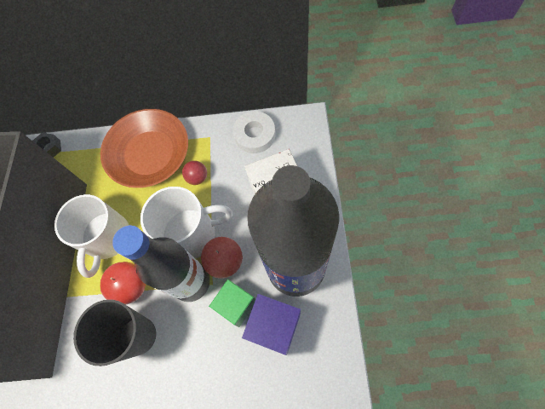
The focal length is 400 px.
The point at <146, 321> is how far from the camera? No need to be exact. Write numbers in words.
Fifty-four centimetres.
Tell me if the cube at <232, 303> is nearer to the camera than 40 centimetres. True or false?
False.
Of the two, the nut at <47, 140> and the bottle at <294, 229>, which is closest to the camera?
The bottle.
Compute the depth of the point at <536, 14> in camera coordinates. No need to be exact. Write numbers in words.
One hundred sixty-seven centimetres.
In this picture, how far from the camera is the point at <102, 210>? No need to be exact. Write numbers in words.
Sixty-three centimetres.
